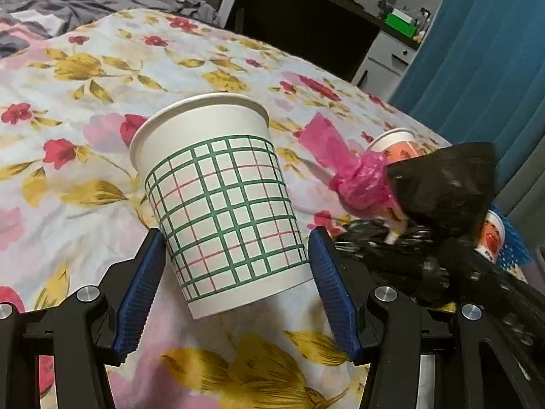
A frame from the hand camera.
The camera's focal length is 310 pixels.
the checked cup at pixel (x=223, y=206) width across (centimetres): 5
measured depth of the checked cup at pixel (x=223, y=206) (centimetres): 11
